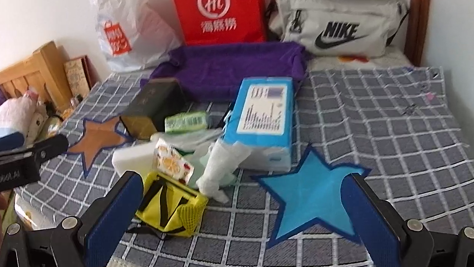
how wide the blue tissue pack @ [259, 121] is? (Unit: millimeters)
92 millimeters wide.
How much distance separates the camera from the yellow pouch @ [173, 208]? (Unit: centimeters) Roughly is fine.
The camera is 28 centimeters from the yellow pouch @ [173, 208].
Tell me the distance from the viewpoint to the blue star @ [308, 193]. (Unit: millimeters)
Roughly 283 millimeters.
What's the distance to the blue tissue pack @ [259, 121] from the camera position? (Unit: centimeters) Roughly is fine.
The blue tissue pack @ [259, 121] sits about 33 centimeters away.
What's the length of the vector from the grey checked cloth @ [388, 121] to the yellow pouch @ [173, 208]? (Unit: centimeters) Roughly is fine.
It's about 37 centimeters.
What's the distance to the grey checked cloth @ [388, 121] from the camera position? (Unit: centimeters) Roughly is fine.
Close to 35 centimeters.
